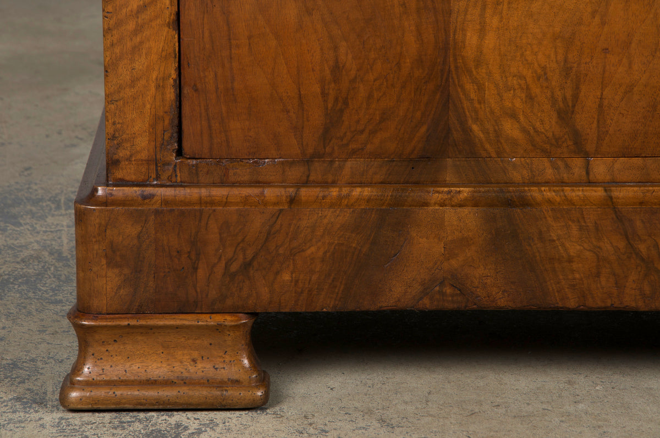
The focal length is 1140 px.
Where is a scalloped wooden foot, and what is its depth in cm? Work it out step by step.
Pixel: (164, 362)
Endpoints: (73, 365), (257, 362)
Apparent span = √((257 - 73)² + (365 - 362)²) = 184 px
Real span ≈ 14.3 cm
Depth = focal length · real span / apparent span = 1140 · 14.3 / 184 = 88.6 cm
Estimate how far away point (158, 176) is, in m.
0.89
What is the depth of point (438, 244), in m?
0.90
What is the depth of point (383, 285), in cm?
90.2
